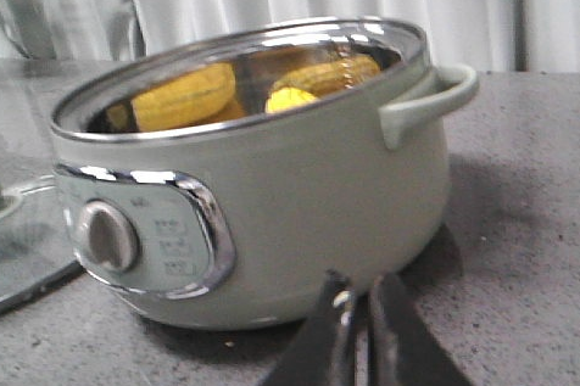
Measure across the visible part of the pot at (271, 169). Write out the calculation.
True size: about 22.8 cm
Edges: (66, 225), (443, 131)
Size in the image = sqrt((443 - 66)^2 + (225 - 131)^2) = 389 px
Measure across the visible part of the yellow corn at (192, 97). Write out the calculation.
True size: about 8.6 cm
Edges: (136, 120), (234, 82)
Size in the image = sqrt((234 - 136)^2 + (120 - 82)^2) = 105 px
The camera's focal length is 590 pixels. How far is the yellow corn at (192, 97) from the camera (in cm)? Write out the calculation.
Depth = focal length * true size / size in the image = 590 * 8.6 / 105 = 48.3 cm
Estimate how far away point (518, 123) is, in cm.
58.0
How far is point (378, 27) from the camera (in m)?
0.435
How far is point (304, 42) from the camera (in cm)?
47.9
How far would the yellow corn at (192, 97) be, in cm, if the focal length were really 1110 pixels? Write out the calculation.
Depth = focal length * true size / size in the image = 1110 * 8.6 / 105 = 90.9 cm
